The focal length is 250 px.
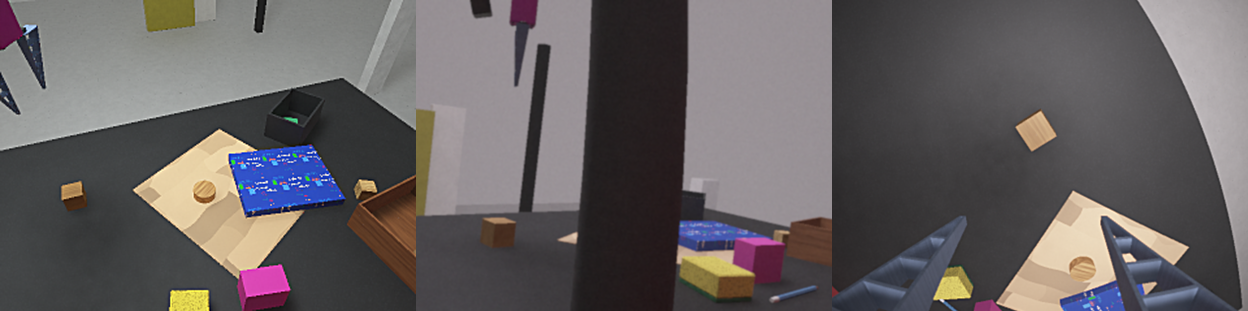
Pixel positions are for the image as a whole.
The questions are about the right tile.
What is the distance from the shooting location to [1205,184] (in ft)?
1.266

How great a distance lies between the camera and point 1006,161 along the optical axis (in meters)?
0.371

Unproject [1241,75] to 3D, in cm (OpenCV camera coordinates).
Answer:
(119.2, -48.8, 106.4)

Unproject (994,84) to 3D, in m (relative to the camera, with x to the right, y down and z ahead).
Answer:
(-0.066, -0.102, 0.339)

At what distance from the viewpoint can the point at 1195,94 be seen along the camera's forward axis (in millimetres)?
1108

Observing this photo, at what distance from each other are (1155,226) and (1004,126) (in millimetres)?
323

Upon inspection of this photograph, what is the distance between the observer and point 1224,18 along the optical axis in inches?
38.32

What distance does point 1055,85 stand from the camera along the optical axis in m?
0.340

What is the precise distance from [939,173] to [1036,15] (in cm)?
28.3

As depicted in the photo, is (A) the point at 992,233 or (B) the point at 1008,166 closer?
(B) the point at 1008,166

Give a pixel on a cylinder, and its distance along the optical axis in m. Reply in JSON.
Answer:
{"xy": [1081, 269], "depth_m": 0.405}

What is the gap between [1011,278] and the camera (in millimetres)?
436

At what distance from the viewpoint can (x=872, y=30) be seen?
308mm

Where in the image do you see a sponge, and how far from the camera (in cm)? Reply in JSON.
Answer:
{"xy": [954, 284], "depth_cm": 39.7}

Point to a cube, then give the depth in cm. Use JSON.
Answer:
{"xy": [1036, 130], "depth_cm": 31.9}

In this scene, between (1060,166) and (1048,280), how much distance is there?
0.234 metres

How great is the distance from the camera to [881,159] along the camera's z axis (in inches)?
14.51

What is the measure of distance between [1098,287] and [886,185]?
0.451m
